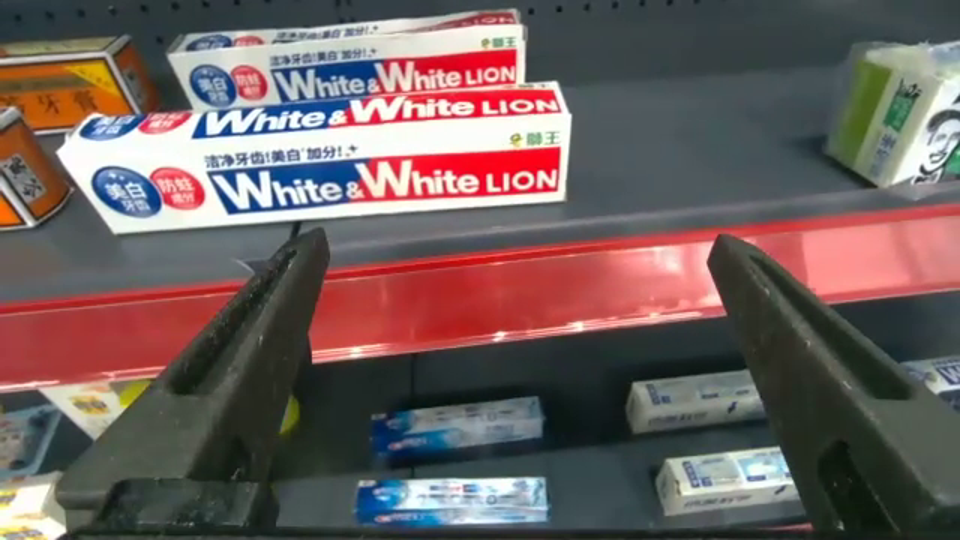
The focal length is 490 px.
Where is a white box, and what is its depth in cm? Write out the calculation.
Pixel: (431, 150)
Endpoints: (74, 177), (569, 141)
Size in pixels = sqrt((569 - 74)^2 + (177 - 141)^2) = 496 px
Real size: about 20.6 cm
Depth = focal length * real size / size in pixels = 490 * 20.6 / 496 = 20.4 cm
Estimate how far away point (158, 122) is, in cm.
20.1
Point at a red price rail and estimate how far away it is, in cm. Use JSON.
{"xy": [474, 299], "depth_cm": 21.2}
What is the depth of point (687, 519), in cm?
52.1
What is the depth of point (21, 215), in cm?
22.3
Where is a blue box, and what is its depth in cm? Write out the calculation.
Pixel: (447, 501)
Endpoints: (356, 504), (546, 500)
Size in pixels = sqrt((546 - 356)^2 + (504 - 500)^2) = 190 px
Real size: about 20.0 cm
Depth = focal length * real size / size in pixels = 490 * 20.0 / 190 = 51.6 cm
